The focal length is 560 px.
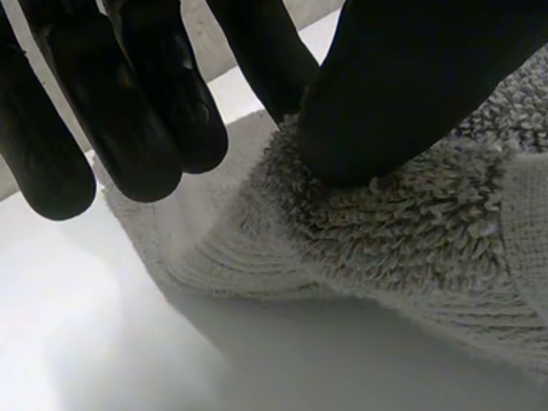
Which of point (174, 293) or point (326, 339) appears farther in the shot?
point (174, 293)

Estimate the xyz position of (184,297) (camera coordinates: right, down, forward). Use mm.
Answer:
(-42, 43, 259)

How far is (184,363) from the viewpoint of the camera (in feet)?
0.717

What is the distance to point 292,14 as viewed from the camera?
0.708m

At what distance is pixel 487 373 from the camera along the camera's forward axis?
168 mm

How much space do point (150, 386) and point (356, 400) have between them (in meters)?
0.083

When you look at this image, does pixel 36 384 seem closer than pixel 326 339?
No

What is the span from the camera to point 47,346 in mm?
265

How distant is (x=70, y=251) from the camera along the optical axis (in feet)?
1.182

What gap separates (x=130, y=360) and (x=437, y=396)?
126mm

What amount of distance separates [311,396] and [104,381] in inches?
3.64

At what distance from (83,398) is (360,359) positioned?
114mm

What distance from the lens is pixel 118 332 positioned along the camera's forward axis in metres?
0.254

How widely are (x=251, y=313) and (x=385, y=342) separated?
59mm

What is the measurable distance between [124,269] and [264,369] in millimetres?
135

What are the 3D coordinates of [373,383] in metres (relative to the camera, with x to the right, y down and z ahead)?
(0.030, 0.055, 0.179)

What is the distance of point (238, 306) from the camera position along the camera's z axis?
0.780ft

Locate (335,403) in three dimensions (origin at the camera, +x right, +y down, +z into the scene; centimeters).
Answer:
(1.9, 6.2, 17.7)

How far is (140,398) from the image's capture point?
20.9 centimetres

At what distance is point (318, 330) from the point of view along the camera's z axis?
0.209m
